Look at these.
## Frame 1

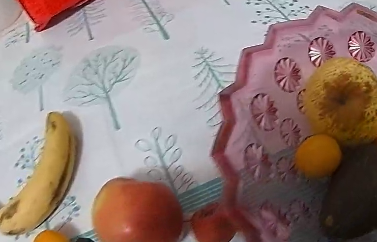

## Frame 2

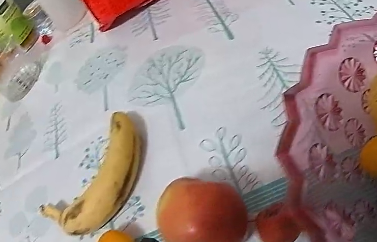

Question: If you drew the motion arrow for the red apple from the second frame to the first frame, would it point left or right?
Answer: Left

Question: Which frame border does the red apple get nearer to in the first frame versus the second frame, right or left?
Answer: Left

